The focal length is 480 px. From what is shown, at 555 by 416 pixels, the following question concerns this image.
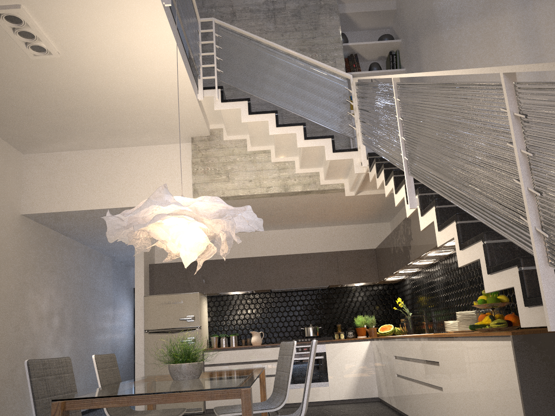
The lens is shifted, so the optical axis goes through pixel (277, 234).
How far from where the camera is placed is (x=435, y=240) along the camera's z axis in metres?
4.62

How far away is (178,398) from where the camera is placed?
2.44m

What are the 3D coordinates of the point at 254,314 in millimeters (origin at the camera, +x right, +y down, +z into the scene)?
(-368, 1279, 7666)

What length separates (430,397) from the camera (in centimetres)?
429

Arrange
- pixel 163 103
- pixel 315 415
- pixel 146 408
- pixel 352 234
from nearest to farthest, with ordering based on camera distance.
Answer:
pixel 163 103
pixel 315 415
pixel 146 408
pixel 352 234

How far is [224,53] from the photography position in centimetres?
539

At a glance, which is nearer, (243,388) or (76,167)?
(243,388)

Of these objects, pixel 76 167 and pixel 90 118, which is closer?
pixel 90 118

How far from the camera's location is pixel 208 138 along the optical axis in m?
6.13

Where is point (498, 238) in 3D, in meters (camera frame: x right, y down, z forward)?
(1.03, 0.02, 2.25)

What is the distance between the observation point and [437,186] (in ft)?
8.91

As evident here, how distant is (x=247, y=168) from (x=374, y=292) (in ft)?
10.2

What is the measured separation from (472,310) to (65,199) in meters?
5.01

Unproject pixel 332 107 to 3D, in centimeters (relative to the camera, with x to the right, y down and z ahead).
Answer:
(60, -138, 523)

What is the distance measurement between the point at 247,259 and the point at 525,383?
5247 millimetres

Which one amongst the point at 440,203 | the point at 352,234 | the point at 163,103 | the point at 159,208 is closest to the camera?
the point at 440,203

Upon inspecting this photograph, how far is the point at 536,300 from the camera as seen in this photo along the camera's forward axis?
1.82m

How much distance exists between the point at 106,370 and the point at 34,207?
3423mm

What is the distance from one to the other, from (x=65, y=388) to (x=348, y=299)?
5.27 meters

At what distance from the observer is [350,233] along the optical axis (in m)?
7.94

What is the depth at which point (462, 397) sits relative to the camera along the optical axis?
349cm

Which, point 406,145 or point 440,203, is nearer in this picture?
point 440,203

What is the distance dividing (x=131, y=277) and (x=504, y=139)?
9.63 meters
